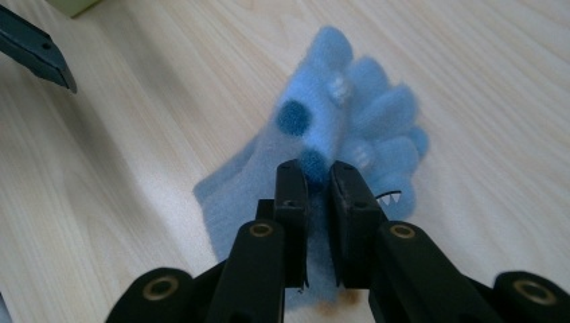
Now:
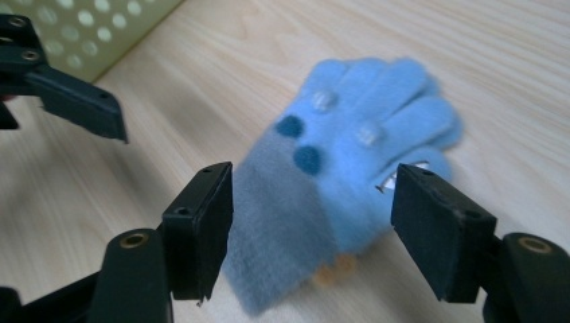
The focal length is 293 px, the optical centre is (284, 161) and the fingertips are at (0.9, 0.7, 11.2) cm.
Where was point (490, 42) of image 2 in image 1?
[467, 75]
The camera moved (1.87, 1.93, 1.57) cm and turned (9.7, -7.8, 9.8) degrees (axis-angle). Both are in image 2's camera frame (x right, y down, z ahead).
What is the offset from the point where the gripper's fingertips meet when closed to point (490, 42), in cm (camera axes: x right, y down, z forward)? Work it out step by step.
Match in image 1: (467, 75)
Lens distortion: small
Corrected for the turn = (467, 75) rotated by (-9.7, 7.8, -9.8) degrees = (503, 87)
Disparity in y = 87 − 42 = 45 px
Pixels from centre = 87 − 161 = -74 px
Depth = (focal length × move down − pixels from centre × move ahead) ÷ disparity = (293 × 1.93 − (-74) × 1.57) ÷ 45 = (565.49 − (-116.18)) ÷ 45 = 681.67 ÷ 45 = 15.1 cm
Right of the camera = (x − centre x) × depth ÷ focal length = (490 − 284) × 15.1 ÷ 293 = 10.6 cm
Down from the camera = (y − centre y) × depth ÷ focal length = (42 − 161) × 15.1 ÷ 293 = -6.1 cm
From the fingertips = (right, down, depth) − fingertips = (10.6, -6.1, 15.1) − (0.9, 0.7, 11.2) = (9.7, -6.8, 3.9) cm
If I closed now, would that point be between the fingertips? no
